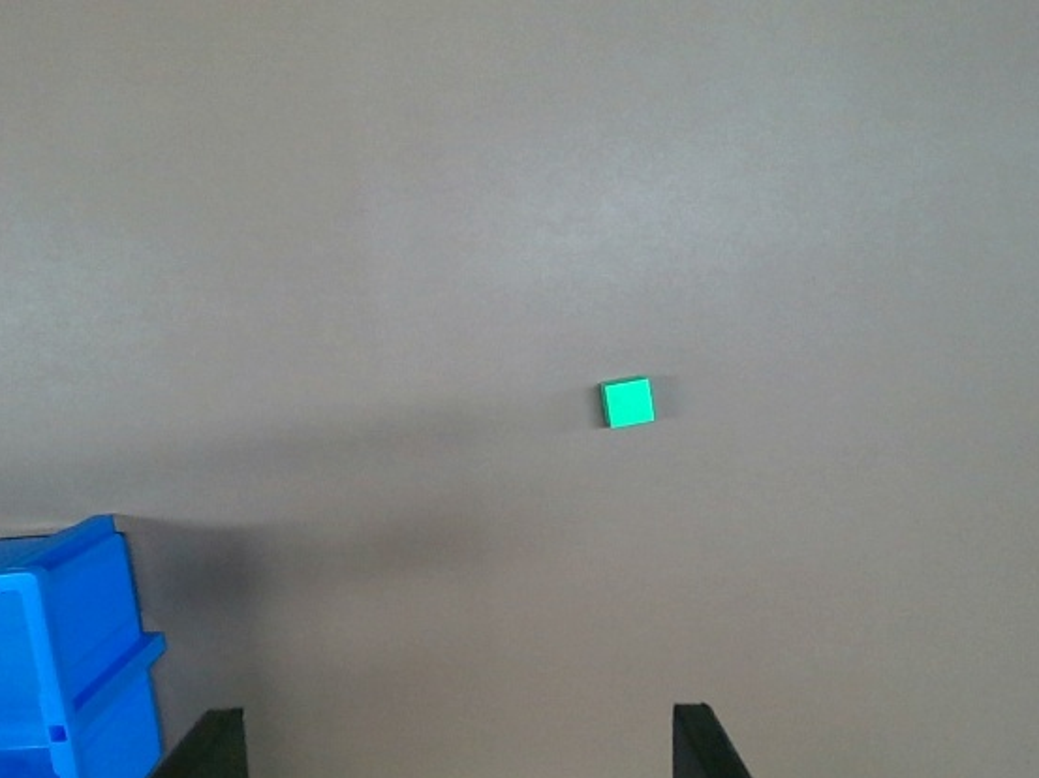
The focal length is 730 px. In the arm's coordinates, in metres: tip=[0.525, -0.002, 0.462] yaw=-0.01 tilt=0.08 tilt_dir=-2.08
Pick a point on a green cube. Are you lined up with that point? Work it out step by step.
Green cube: pixel (626, 395)
Spot straight below the gripper: (511, 422)
Error right in the picture ≈ 0.094 m
Error up in the picture ≈ 0.026 m
Picture right, in the arm's axes = (cos(yaw), sin(yaw)) = (cos(-0.01), sin(-0.01)) = (1.000, -0.010)
Picture up, in the arm's axes = (-sin(yaw), cos(yaw)) = (0.010, 1.000)
Move = error right × picture right + error up × picture up = 0.094 × (1.000, -0.010) + 0.026 × (0.010, 1.000) = (0.094, 0.025) m
New position = tip + move = (0.525, -0.002) + (0.094, 0.025) = (0.619, 0.023) m
Distance to move = √(0.094² + 0.025²) = 0.097 m
Lined up (within 0.02 m)? 0.097 ≥ 0.02, so no
